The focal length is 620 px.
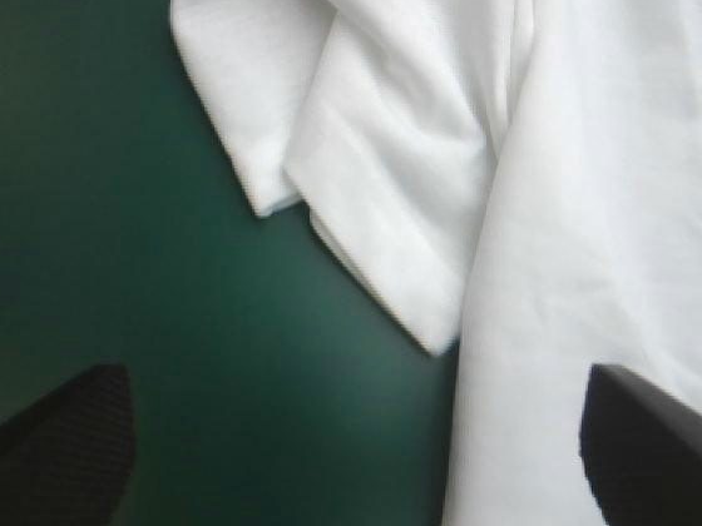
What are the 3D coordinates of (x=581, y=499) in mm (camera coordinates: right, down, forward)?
(70, 72, 191)

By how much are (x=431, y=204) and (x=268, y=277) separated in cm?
5.9

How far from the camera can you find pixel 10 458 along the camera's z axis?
0.276 feet

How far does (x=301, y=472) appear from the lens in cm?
18.8

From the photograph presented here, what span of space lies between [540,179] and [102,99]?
0.150 metres

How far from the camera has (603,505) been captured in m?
0.113

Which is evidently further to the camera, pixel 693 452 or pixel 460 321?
pixel 460 321

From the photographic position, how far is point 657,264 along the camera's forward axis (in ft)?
0.689

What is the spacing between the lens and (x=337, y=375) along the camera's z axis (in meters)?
0.195

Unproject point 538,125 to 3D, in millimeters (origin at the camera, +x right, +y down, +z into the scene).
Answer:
(66, -48, 216)

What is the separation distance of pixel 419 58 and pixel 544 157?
0.182 ft

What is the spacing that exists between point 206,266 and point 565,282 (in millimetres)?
118

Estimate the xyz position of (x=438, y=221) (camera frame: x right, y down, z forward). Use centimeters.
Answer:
(2.9, -1.4, 20.6)

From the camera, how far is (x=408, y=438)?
193mm

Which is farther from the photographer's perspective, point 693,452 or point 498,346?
point 498,346

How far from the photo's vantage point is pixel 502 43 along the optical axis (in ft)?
0.719

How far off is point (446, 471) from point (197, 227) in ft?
0.359

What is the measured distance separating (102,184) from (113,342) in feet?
0.168

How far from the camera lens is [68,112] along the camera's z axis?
205 mm

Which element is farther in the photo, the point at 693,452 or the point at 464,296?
the point at 464,296

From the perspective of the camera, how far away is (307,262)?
0.661 feet
